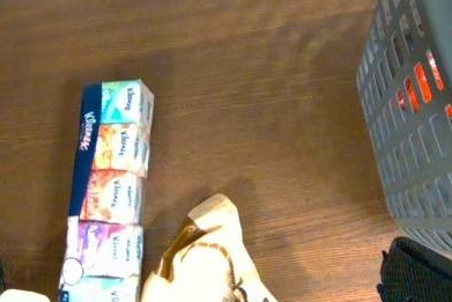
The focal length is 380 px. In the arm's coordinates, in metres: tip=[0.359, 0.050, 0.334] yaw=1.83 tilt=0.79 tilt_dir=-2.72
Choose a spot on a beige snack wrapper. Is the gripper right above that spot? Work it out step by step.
Beige snack wrapper: pixel (205, 288)
Spot straight below the gripper: (247, 253)
Error right in the picture ≈ -0.043 m
Error up in the picture ≈ -0.034 m
Picture right, in the arm's axes = (cos(yaw), sin(yaw)) = (cos(1.83), sin(1.83)) = (-0.256, 0.967)
Picture up, in the arm's axes = (-sin(yaw), cos(yaw)) = (-0.967, -0.256)
Move = error right * picture right + error up * picture up = -0.043 * (-0.256, 0.967) + (-0.034) * (-0.967, -0.256) = (0.044, -0.033) m
Goal = tip + move = (0.359, 0.050) + (0.044, -0.033) = (0.403, 0.017) m
Distance to move = sqrt(0.044^2 + (-0.033)^2) = 0.055 m
Lined up (within 0.02 m)? 0.055 >= 0.02, so no
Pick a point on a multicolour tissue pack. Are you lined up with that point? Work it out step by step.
Multicolour tissue pack: pixel (102, 264)
Spot straight below the gripper: (247, 253)
Error right in the picture ≈ -0.144 m
Error up in the picture ≈ -0.013 m
Picture right, in the arm's axes = (cos(yaw), sin(yaw)) = (cos(1.83), sin(1.83)) = (-0.256, 0.967)
Picture up, in the arm's axes = (-sin(yaw), cos(yaw)) = (-0.967, -0.256)
Move = error right * picture right + error up * picture up = -0.144 * (-0.256, 0.967) + (-0.013) * (-0.967, -0.256) = (0.049, -0.136) m
Goal = tip + move = (0.359, 0.050) + (0.049, -0.136) = (0.408, -0.086) m
Distance to move = sqrt(0.049^2 + (-0.136)^2) = 0.145 m
Lined up (within 0.02 m)? 0.145 >= 0.02, so no
